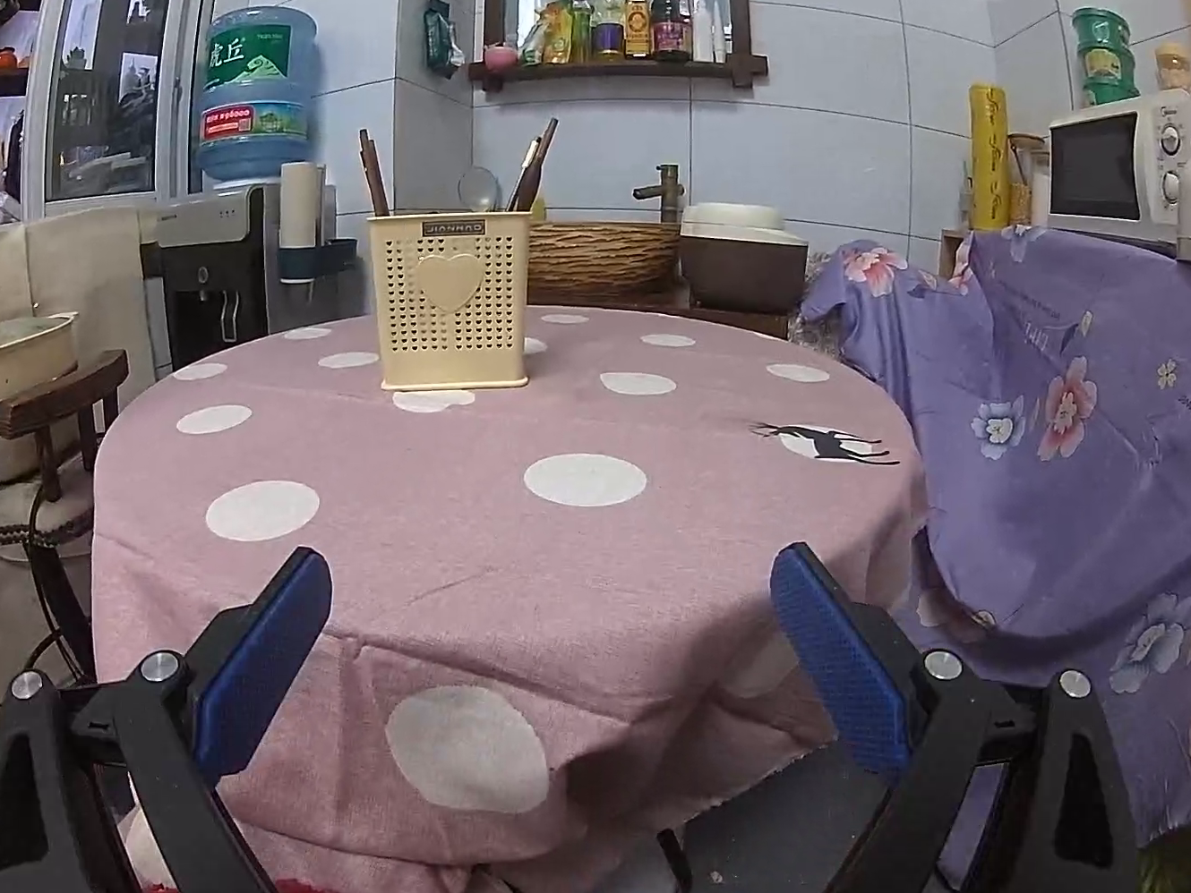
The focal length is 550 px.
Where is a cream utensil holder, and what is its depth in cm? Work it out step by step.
Pixel: (451, 277)
Edge pixels: (375, 303), (526, 298)
Size in pixels = √((526 − 375)² + (303 − 298)²) = 151 px
True size ≈ 13.1 cm
Depth = focal length × true size / size in pixels = 550 × 13.1 / 151 = 47.7 cm
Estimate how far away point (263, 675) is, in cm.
7.4
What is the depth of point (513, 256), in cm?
45.7
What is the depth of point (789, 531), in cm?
25.8
